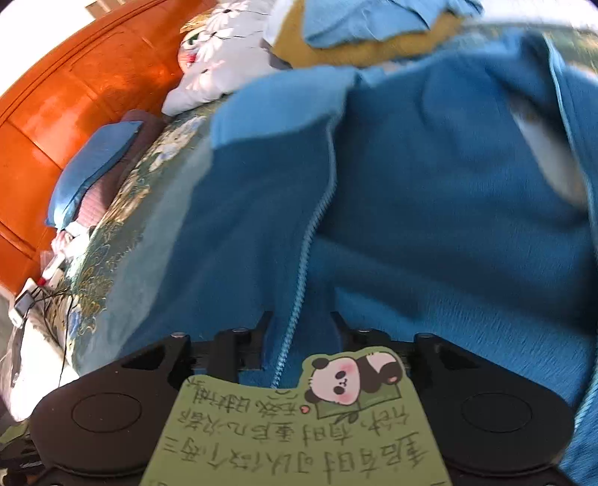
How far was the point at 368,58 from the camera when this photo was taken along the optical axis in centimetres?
34.7

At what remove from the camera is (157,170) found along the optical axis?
57.5cm

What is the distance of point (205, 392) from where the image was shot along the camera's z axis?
53 mm

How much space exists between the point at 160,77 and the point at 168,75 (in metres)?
0.040

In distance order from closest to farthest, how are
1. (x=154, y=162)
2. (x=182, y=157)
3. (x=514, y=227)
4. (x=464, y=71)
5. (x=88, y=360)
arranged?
(x=514, y=227)
(x=464, y=71)
(x=88, y=360)
(x=182, y=157)
(x=154, y=162)

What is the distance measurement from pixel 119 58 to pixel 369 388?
1.266 meters

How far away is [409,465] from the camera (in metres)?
0.035

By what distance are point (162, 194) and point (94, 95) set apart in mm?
696

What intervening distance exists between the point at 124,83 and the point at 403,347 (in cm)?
119.6

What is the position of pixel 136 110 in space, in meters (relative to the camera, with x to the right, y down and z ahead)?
(-0.550, -0.454, 0.716)

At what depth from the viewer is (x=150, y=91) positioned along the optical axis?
0.874 meters

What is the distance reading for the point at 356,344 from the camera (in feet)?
0.271

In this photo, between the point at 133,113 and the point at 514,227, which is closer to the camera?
the point at 514,227

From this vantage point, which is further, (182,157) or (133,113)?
(133,113)

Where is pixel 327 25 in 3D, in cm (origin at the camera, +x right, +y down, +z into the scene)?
(3.4, -31.0, 29.6)

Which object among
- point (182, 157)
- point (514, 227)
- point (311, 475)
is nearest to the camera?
point (311, 475)

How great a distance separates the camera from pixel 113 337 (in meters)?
0.289

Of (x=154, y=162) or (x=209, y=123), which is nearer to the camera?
(x=209, y=123)

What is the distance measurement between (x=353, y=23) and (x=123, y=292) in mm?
492

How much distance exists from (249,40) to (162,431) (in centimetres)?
95.2

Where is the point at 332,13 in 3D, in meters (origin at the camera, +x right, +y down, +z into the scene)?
(0.040, -0.326, 0.283)

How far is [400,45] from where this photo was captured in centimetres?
30.9

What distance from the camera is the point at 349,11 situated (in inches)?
10.67
